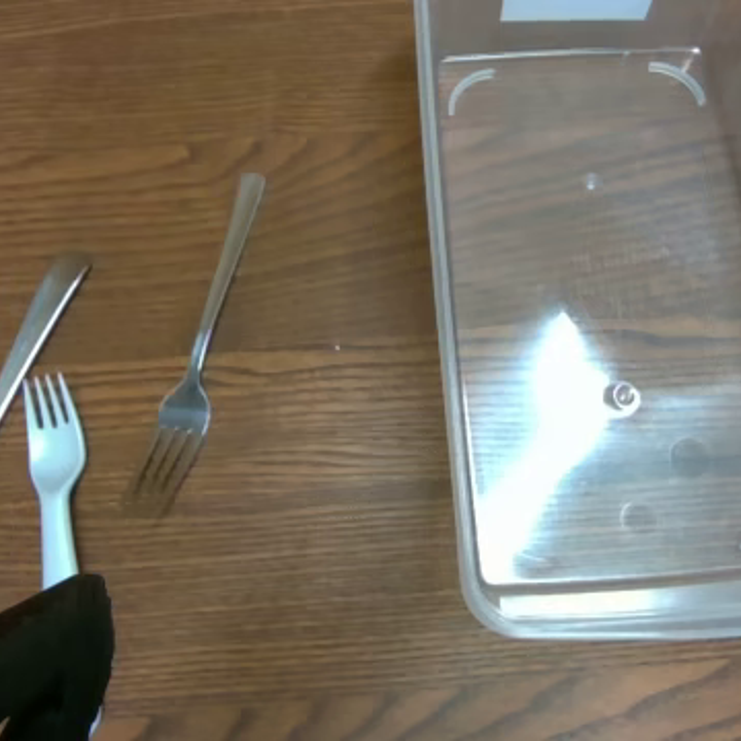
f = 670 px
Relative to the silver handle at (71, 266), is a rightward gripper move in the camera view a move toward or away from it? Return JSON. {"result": "away from"}
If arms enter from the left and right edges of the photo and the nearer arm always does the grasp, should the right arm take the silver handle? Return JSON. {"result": "no"}
